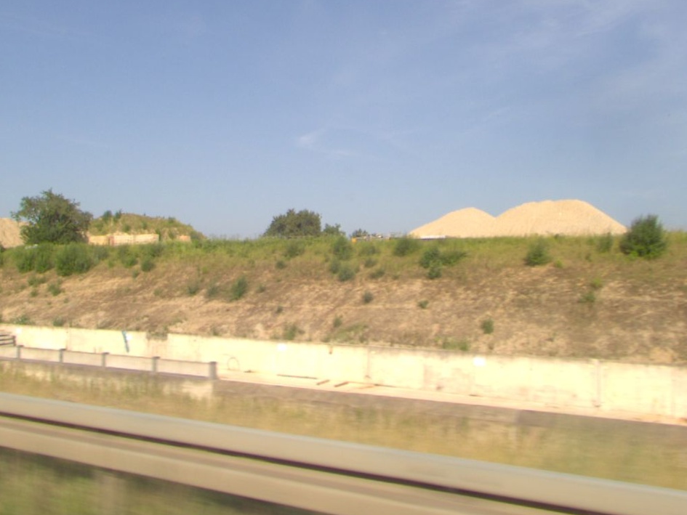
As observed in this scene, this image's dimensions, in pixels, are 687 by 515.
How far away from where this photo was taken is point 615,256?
45716 millimetres

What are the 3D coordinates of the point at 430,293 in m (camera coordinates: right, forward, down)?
(5.54, 46.49, 2.23)

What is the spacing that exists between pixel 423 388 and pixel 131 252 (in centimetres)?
4077

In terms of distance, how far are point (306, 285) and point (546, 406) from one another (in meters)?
25.1

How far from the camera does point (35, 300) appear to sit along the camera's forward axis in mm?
60198

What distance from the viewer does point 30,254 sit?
68.1 metres

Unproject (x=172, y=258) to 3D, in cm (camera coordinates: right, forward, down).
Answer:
(-1515, 6218, 15)

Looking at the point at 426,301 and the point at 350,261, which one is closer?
the point at 426,301

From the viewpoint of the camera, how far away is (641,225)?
45.8 meters

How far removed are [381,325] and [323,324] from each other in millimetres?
3875

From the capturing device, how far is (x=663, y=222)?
45.2m

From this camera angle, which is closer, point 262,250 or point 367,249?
point 367,249

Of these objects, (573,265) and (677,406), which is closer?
(677,406)

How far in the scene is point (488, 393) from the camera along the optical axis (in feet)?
101

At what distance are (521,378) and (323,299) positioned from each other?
20696mm

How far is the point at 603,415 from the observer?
91.0 ft

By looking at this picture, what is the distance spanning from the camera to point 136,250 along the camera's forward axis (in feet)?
212

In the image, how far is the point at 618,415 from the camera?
1088 inches

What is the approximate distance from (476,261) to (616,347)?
14.0 meters

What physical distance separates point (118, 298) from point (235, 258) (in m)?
10.1

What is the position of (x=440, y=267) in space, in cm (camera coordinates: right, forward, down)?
(631, 4801, 67)

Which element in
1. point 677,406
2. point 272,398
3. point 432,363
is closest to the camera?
point 272,398

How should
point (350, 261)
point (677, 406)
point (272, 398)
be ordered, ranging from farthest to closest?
point (350, 261)
point (677, 406)
point (272, 398)
